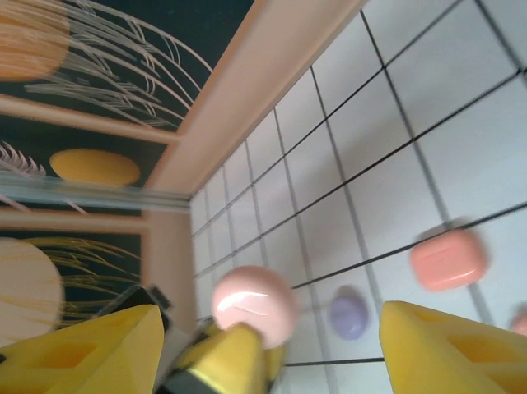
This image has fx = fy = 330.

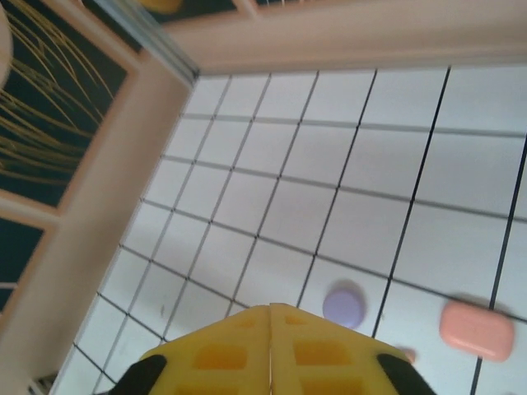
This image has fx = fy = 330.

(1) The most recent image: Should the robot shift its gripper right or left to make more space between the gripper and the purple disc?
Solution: Left.
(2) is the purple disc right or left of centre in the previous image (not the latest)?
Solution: Right.
